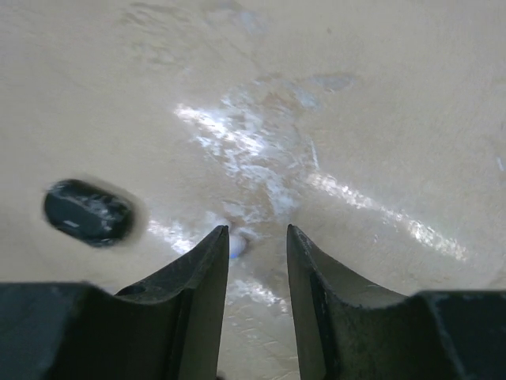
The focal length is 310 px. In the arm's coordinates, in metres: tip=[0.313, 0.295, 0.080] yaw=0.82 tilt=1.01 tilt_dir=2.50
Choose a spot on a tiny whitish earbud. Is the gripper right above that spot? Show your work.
Tiny whitish earbud: at (237, 248)
Going straight down, the gripper lands at: (273, 232)
Offset right in the image ≈ -0.026 m
Offset up in the image ≈ -0.010 m
Image right, in the arm's axes = (cos(yaw), sin(yaw)) = (cos(0.82), sin(0.82)) = (0.682, 0.731)
Image up, in the arm's axes = (-sin(yaw), cos(yaw)) = (-0.731, 0.682)
Move = offset right · image right + offset up · image up = -0.026 · (0.682, 0.731) + (-0.010) · (-0.731, 0.682) = (-0.010, -0.026) m
Goal = tip + move = (0.313, 0.295) + (-0.010, -0.026) = (0.303, 0.269) m
Distance to move = √((-0.010)² + (-0.026)²) = 0.028 m
Lined up (within 0.02 m)? 0.028 ≥ 0.02, so no
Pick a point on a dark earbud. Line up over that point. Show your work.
Dark earbud: at (87, 212)
Going straight down, the gripper lands at: (273, 232)
Offset right in the image ≈ -0.123 m
Offset up in the image ≈ 0.013 m
Image right, in the arm's axes = (cos(yaw), sin(yaw)) = (cos(0.82), sin(0.82)) = (0.682, 0.731)
Image up, in the arm's axes = (-sin(yaw), cos(yaw)) = (-0.731, 0.682)
Move = offset right · image right + offset up · image up = -0.123 · (0.682, 0.731) + 0.013 · (-0.731, 0.682) = (-0.093, -0.081) m
Goal = tip + move = (0.313, 0.295) + (-0.093, -0.081) = (0.220, 0.214) m
Distance to move = √((-0.093)² + (-0.081)²) = 0.123 m
Lined up already (within 0.02 m)? 0.123 ≥ 0.02, so no
